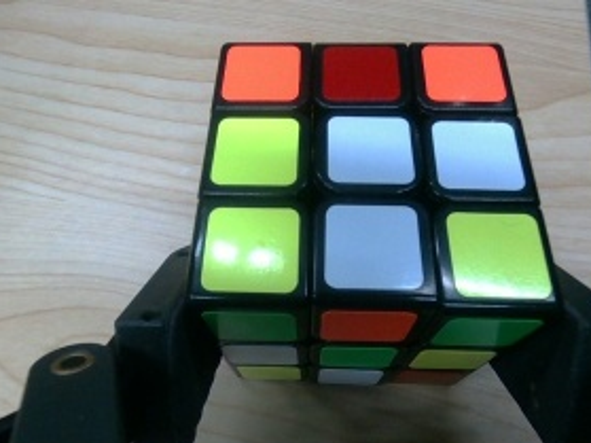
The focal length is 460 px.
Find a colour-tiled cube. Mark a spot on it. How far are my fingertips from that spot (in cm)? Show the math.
Where the fingertips would meet: at (342, 280), depth ≈ 11.2 cm
Colour-tiled cube: at (371, 278), depth ≈ 6.2 cm
Ahead = object depth - fingertip depth = 6.2 - 11.2 = -5.0 cm
Right of the fingertips ≈ 0.0 cm
Down from the fingertips ≈ -0.3 cm
Distance = √(ahead² + right² + down²) = √((-5.0)² + 0.0² + (-0.3)²) = 5.0 cm
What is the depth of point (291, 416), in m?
0.114
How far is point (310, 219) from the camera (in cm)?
6.6
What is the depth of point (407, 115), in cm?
7.1
